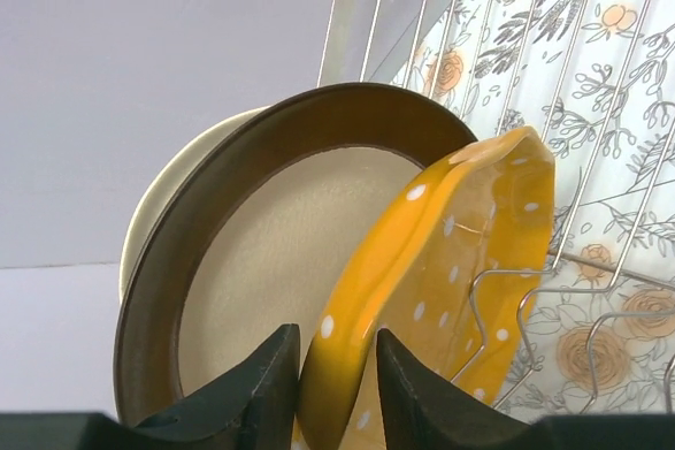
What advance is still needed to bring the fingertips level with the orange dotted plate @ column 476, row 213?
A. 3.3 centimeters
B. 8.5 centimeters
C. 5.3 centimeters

B

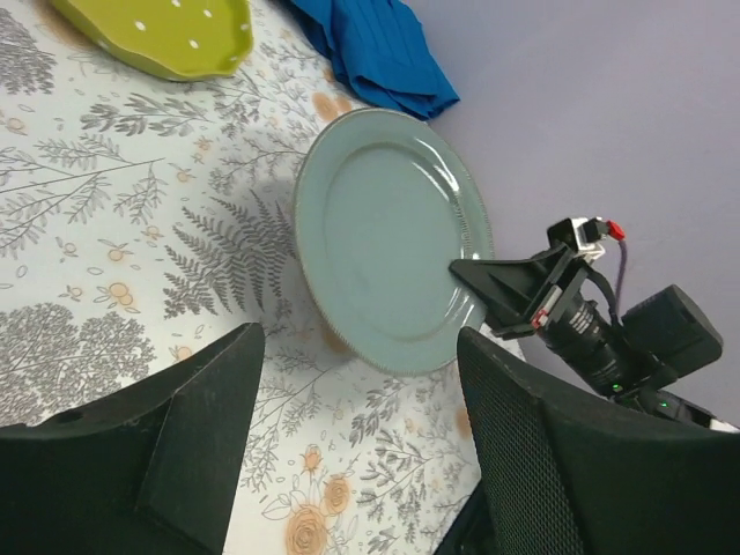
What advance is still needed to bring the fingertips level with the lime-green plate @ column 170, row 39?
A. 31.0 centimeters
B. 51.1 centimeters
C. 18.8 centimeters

A

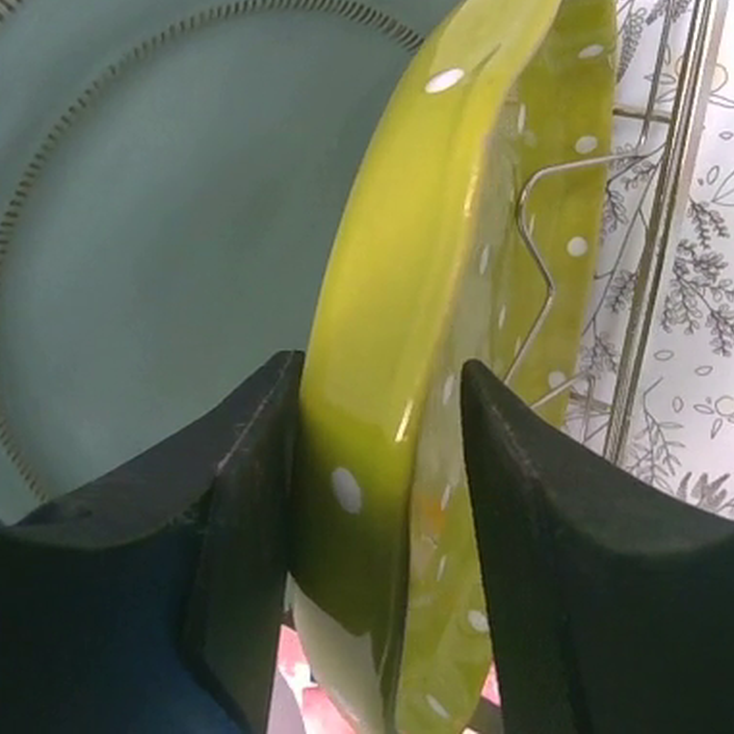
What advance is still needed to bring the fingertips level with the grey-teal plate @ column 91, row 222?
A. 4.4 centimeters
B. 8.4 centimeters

A

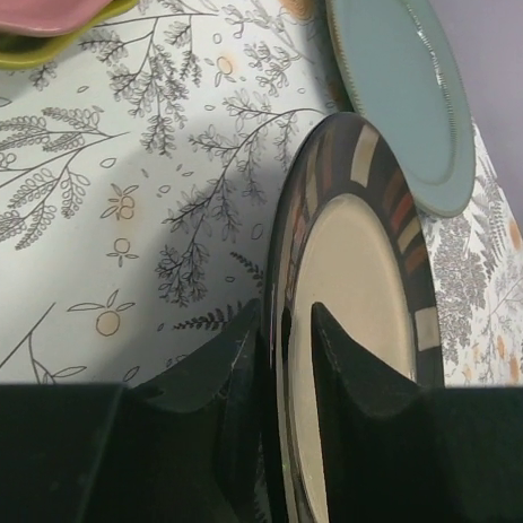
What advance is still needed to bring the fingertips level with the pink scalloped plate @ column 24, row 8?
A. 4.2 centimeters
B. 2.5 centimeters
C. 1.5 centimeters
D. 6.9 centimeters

A

